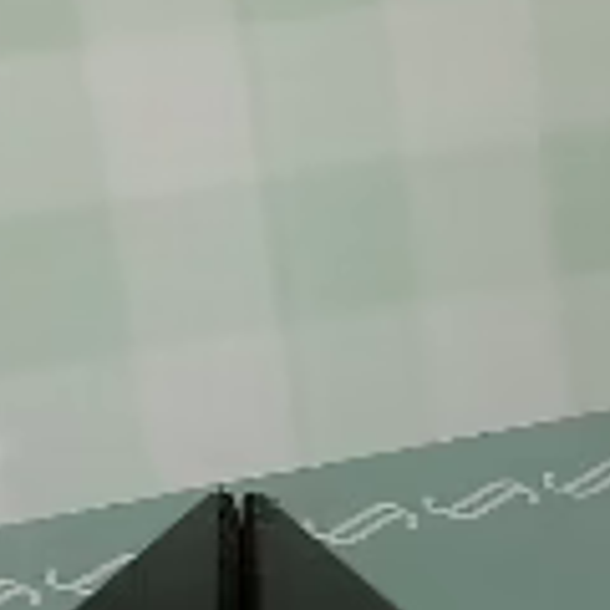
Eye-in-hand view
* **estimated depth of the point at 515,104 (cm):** 33.5
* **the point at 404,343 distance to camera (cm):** 33.3
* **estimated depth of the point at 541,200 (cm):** 33.9
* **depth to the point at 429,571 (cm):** 34.1
